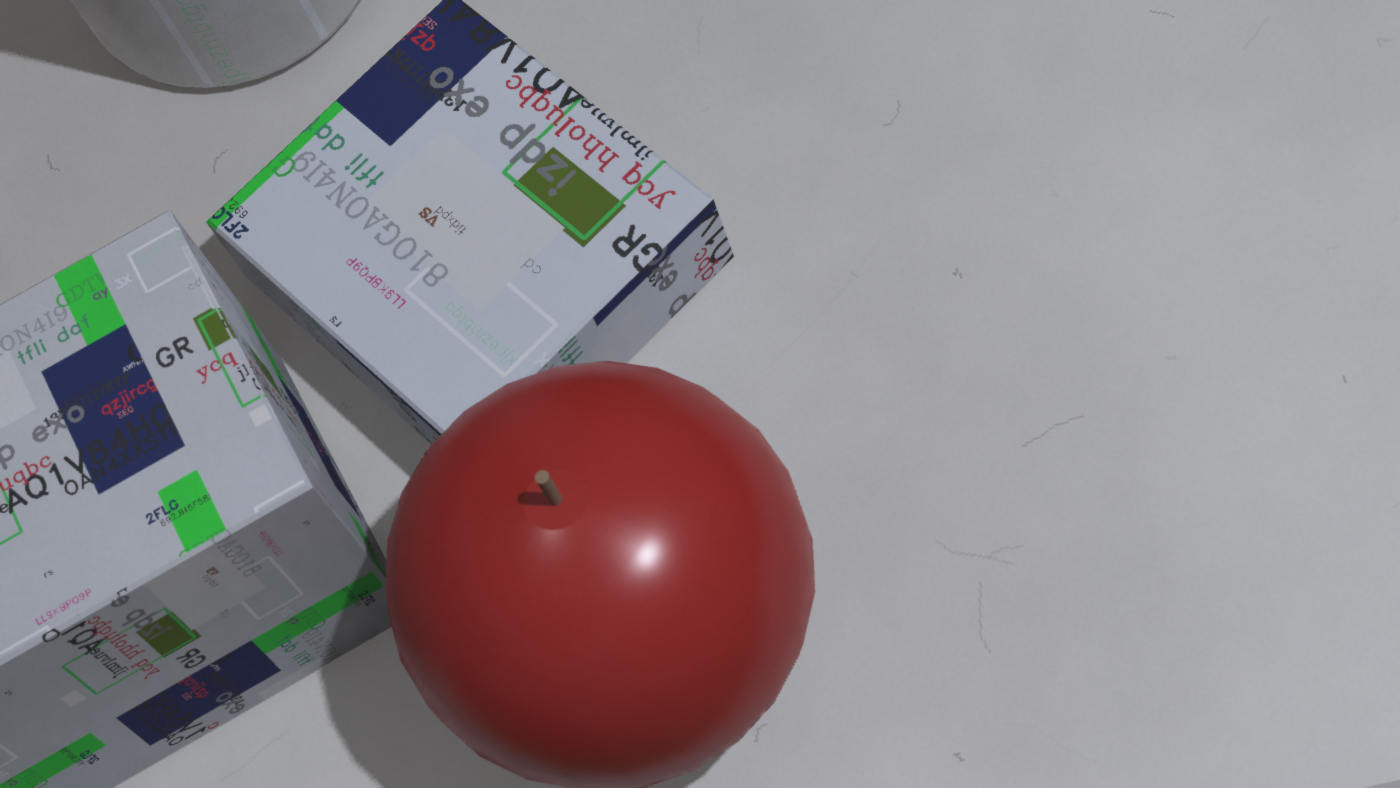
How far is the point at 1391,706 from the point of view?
0.488 meters

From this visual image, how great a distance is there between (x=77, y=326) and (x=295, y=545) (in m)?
0.060

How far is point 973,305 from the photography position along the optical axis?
539mm

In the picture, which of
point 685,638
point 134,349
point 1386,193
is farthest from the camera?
point 1386,193

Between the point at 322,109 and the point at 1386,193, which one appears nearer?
the point at 1386,193

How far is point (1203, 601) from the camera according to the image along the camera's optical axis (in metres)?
0.503

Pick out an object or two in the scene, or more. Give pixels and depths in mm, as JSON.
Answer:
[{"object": "box", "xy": [470, 225], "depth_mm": 537}]

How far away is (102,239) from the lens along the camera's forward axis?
585 millimetres

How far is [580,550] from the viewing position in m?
0.451

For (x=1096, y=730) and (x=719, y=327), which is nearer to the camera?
(x=1096, y=730)

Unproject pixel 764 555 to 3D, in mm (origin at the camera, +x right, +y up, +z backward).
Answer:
(11, -29, -462)

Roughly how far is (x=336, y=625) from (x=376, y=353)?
0.183 feet

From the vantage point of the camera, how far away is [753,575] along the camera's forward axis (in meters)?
0.459

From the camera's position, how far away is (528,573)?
17.77 inches

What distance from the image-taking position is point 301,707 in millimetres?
528

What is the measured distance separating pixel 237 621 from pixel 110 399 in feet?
0.161

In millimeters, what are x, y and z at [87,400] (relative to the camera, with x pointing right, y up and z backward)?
(-115, -1, -487)

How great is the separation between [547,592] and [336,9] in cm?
19.3
